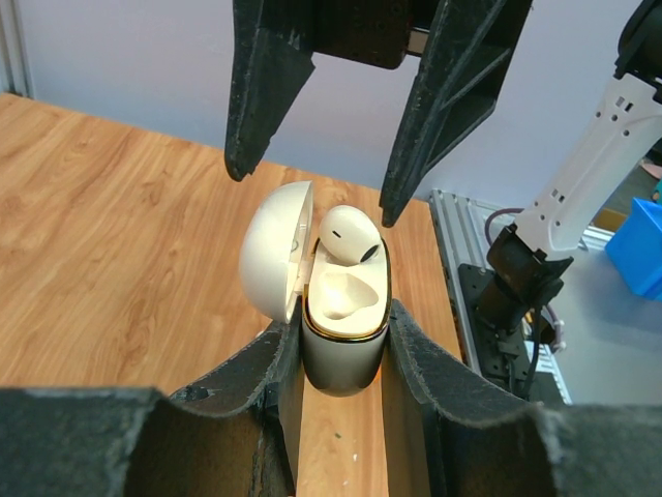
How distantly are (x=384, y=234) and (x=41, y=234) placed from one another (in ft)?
1.476

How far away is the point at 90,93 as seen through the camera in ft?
2.488

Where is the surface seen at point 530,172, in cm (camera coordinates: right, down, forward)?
(37.3, -14.2, 81.9)

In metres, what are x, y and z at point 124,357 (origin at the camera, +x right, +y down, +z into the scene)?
(-0.198, 0.105, 0.435)

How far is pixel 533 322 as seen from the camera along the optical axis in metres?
0.607

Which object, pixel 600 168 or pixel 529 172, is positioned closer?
pixel 600 168

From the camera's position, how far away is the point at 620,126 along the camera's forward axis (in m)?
0.406

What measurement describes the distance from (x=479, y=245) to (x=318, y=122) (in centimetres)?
34.5

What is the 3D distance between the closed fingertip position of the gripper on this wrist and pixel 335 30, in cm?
11.2

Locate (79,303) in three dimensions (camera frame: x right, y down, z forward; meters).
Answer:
(-0.257, 0.057, 0.466)

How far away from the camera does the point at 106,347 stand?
438mm

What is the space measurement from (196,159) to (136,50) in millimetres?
195

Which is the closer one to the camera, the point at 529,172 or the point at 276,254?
the point at 276,254

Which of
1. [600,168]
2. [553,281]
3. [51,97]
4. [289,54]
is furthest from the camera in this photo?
[51,97]

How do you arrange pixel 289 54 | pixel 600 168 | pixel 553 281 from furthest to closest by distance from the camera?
pixel 553 281
pixel 600 168
pixel 289 54

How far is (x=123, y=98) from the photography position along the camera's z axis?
2.500 ft

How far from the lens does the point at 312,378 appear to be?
11.6 cm

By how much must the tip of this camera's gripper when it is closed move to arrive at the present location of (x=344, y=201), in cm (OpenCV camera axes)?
(1.9, -9.6, 58.8)

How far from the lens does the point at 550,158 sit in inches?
31.42

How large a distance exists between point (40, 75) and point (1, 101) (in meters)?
0.085

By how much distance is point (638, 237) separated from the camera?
75.9 cm

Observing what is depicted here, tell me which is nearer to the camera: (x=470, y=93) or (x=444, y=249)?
(x=470, y=93)

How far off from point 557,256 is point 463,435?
0.501 m

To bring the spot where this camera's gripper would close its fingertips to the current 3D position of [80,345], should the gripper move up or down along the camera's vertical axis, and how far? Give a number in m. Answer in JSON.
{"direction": "down", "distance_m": 0.073}

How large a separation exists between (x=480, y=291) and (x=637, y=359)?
254 mm

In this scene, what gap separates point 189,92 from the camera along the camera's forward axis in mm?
749

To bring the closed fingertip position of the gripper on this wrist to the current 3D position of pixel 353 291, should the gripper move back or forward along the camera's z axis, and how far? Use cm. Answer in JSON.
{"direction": "back", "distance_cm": 3.3}
